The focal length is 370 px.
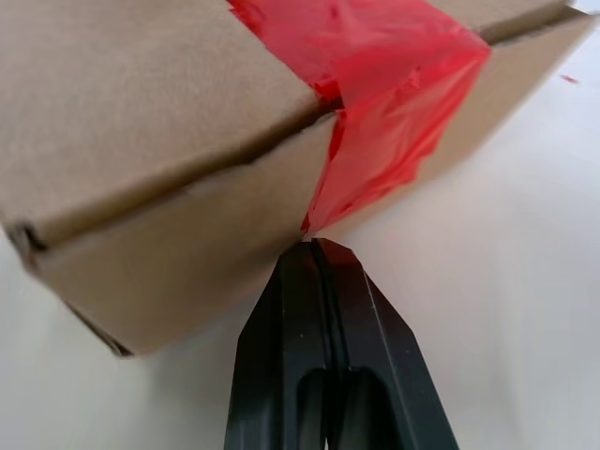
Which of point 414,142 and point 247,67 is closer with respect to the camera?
point 247,67

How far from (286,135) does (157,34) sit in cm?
2.9

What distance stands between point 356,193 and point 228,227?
0.039 metres

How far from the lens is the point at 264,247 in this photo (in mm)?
80

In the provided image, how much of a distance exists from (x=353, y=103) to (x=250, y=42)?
2.1 centimetres

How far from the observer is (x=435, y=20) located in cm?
7.6

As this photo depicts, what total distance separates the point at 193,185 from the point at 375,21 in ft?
0.166

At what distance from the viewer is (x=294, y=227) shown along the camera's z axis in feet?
0.270

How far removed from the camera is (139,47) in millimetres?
61

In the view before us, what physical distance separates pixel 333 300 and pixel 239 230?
0.069 ft

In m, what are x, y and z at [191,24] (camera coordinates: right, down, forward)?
(-0.018, -0.035, 0.065)

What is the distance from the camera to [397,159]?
9.1 centimetres

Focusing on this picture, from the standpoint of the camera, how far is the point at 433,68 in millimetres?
72

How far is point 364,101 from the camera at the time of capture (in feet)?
0.214

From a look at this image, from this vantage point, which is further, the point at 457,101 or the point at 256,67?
the point at 457,101

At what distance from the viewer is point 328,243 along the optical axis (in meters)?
0.079

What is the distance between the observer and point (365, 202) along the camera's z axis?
10.3cm

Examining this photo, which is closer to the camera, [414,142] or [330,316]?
[330,316]

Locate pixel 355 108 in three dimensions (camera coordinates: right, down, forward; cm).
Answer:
(1.1, -2.0, 6.4)

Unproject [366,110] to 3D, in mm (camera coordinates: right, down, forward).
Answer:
(13, -20, 66)
